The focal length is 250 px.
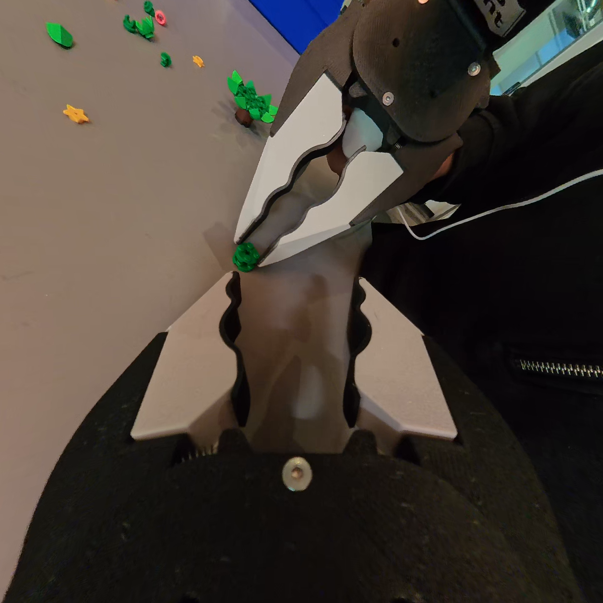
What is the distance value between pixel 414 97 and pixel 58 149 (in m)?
0.182

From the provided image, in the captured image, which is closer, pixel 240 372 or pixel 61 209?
pixel 240 372

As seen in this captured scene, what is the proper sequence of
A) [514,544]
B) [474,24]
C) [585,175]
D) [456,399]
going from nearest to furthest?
[514,544] < [456,399] < [474,24] < [585,175]

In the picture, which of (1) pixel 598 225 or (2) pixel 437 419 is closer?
(2) pixel 437 419

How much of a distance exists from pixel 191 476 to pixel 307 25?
0.543 m

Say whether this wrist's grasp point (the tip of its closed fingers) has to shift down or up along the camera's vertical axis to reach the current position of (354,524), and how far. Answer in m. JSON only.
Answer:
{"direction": "down", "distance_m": 0.053}

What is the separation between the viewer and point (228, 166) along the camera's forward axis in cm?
20.2

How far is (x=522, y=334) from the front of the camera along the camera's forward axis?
149 mm

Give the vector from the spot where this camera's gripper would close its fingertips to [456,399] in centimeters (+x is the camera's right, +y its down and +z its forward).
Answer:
(4.3, 4.1, -8.3)

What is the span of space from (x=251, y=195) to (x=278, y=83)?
0.266 m

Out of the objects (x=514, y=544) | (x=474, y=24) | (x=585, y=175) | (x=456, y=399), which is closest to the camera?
(x=514, y=544)

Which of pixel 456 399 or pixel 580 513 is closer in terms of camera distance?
pixel 456 399

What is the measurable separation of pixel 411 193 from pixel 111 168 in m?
0.170

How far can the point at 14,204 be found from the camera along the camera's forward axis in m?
0.108

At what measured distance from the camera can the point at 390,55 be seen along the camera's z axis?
124mm

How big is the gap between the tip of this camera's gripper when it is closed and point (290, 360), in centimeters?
5.7

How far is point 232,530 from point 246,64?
1.277 ft

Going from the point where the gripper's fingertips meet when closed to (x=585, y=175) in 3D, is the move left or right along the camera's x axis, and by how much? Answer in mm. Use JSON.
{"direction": "right", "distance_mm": 180}

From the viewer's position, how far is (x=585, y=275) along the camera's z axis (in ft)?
0.434

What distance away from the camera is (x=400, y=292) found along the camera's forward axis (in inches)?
9.00

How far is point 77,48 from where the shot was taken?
0.156m

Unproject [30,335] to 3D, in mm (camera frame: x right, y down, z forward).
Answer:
(-103, 13, 97)

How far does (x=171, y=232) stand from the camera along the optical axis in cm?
15.0

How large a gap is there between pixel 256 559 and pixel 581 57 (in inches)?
15.18

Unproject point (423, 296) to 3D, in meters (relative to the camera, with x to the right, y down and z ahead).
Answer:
(0.103, -0.004, 0.213)

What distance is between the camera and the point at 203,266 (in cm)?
15.5

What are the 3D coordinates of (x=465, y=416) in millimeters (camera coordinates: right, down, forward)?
(42, 29, 65)
